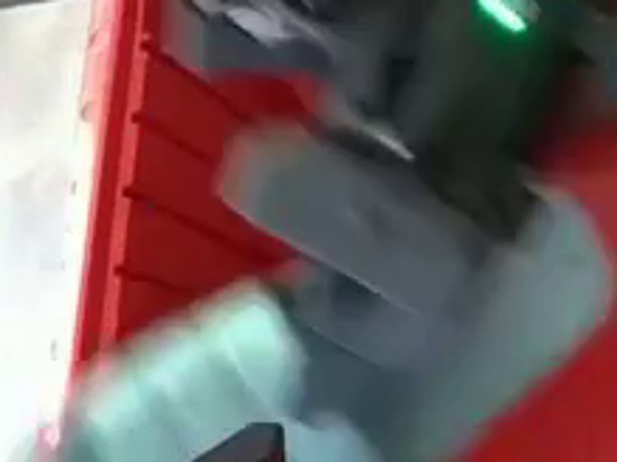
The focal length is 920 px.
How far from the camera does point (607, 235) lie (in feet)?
1.539

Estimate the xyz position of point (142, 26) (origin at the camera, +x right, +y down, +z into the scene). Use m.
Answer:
(-0.069, -0.087, 0.415)

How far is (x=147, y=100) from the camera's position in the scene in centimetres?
40.3

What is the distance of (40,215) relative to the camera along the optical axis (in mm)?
2091

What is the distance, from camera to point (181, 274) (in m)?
0.408

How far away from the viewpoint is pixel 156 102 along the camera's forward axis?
1.338 ft

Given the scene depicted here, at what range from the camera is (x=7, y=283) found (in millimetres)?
2074

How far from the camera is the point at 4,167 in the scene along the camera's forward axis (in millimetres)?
2192

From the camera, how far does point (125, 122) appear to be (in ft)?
1.308

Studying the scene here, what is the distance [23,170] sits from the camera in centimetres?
216.2

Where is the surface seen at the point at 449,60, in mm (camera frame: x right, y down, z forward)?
(36, -42, 229)
